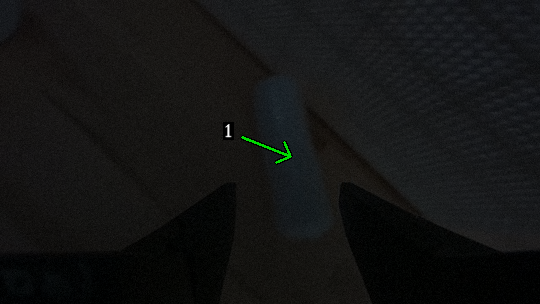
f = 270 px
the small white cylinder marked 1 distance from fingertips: 29 mm
